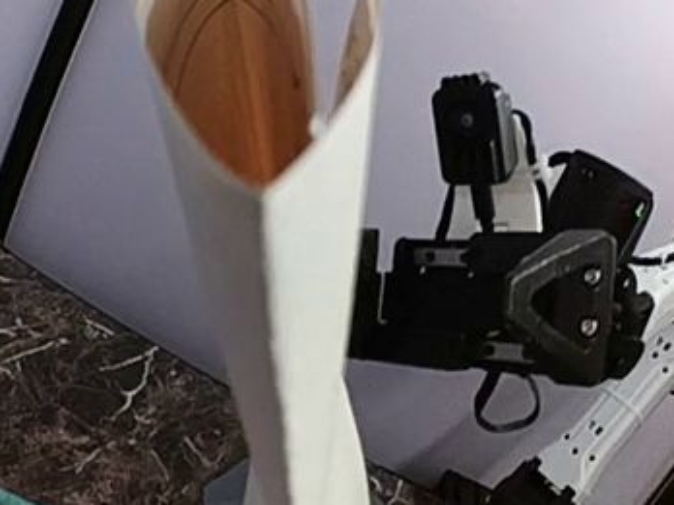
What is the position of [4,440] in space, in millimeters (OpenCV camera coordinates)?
(-287, 169, 518)

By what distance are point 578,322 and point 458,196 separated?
0.102m

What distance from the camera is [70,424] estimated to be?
587 mm

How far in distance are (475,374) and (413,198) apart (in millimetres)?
235

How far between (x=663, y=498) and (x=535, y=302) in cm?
73.5

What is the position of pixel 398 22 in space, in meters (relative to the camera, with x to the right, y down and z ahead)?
(0.074, -0.271, 0.752)

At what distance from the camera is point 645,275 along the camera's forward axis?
476mm

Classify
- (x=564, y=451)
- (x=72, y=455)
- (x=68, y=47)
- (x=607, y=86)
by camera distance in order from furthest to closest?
(x=68, y=47)
(x=607, y=86)
(x=564, y=451)
(x=72, y=455)

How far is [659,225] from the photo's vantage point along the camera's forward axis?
74.3cm

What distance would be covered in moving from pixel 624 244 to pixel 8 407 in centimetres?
53.2

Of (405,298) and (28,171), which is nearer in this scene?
(405,298)

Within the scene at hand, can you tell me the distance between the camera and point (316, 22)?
769 mm

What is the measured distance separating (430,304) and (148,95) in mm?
616

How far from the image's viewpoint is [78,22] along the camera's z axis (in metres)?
0.809

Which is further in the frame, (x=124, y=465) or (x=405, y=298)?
(x=124, y=465)

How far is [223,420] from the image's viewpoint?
2.368 feet

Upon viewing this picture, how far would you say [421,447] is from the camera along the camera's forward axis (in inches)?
33.55

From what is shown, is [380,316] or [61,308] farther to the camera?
[61,308]

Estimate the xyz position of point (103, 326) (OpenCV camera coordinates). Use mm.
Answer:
(-285, 93, 780)

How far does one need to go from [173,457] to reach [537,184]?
18.14 inches

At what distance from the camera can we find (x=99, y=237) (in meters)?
0.878

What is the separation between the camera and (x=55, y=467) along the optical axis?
523 millimetres

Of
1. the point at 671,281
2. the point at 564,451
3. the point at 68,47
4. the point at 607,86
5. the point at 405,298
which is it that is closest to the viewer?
the point at 405,298
